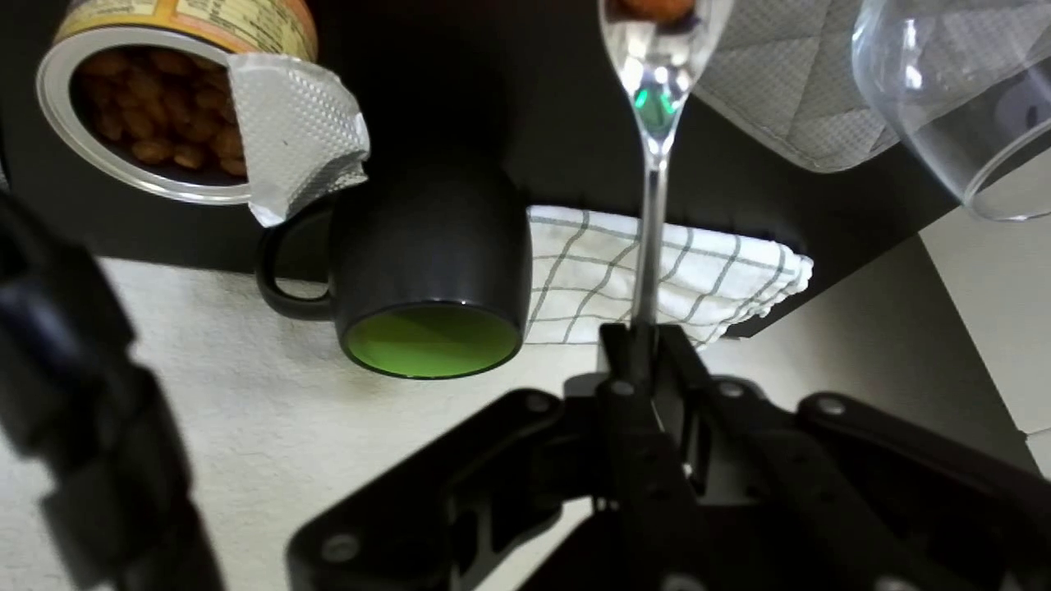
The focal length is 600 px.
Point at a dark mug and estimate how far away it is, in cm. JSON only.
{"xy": [424, 300], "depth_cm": 25.5}
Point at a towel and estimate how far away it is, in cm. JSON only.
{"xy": [732, 273], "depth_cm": 43.2}
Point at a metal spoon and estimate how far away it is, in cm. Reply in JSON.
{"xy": [658, 52], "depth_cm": 14.8}
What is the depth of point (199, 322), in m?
0.396
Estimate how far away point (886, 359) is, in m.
0.586
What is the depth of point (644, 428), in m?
0.107
